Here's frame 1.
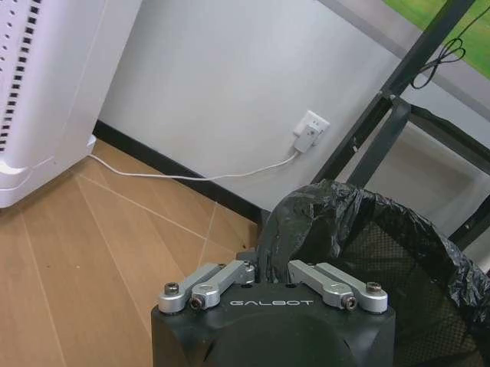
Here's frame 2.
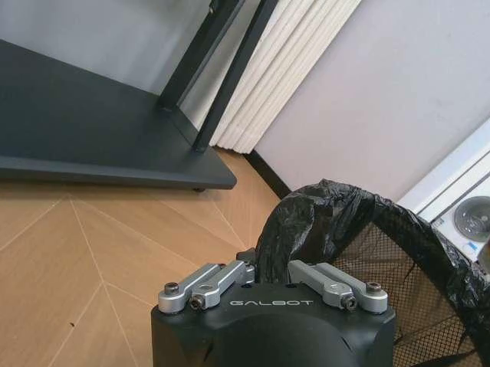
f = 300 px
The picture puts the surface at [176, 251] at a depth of 64 centimeters.
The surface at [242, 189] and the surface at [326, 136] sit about 39 centimeters from each other.
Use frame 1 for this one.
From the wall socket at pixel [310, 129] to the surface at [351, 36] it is 29 centimeters.
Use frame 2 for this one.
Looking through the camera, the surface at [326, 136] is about 117 centimeters away.
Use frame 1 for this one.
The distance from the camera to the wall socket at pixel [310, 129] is 95 centimeters.
